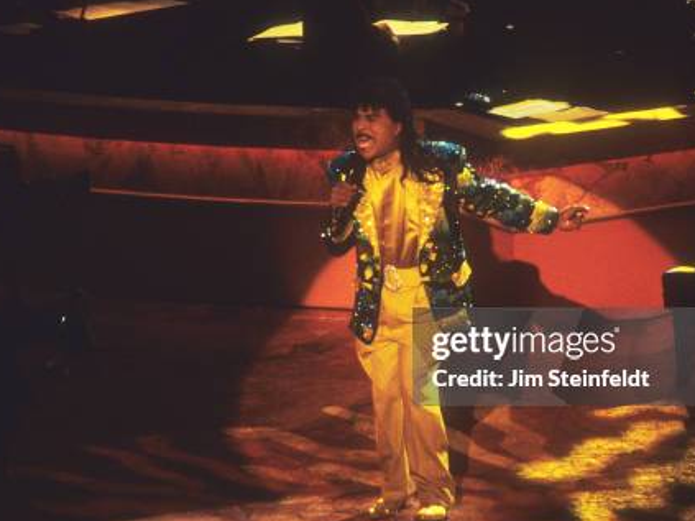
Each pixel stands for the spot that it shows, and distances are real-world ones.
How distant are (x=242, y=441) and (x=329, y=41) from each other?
251 inches

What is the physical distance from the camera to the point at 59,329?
61.4 ft

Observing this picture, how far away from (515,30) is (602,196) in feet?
29.9

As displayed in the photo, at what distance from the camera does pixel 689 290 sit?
56.2 ft

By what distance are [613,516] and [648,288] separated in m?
4.87

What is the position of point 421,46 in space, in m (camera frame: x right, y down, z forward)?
(0.49, -1.41, 23.23)

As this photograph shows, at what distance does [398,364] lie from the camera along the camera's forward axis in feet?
47.3

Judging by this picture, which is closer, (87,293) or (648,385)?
(648,385)

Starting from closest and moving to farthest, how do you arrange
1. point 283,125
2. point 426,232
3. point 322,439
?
point 426,232, point 322,439, point 283,125

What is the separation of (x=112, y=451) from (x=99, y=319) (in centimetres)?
405

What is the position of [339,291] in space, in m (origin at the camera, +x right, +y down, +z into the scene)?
(-0.05, 0.18, 20.56)

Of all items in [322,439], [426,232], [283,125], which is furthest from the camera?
[283,125]

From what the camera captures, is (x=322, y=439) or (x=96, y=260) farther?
(x=96, y=260)

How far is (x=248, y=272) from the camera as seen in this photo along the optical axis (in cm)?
2086

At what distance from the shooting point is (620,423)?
17.1 metres

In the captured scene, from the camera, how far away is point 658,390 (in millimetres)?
17610

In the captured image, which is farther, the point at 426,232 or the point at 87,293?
the point at 87,293

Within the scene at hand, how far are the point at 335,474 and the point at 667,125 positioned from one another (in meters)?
4.05

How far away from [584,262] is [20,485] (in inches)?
176

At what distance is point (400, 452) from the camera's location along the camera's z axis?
14609mm

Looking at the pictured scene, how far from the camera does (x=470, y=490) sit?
50.7ft

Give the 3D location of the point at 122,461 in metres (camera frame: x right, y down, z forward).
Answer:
(-1.05, 0.94, 16.50)

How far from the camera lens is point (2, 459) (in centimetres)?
1592
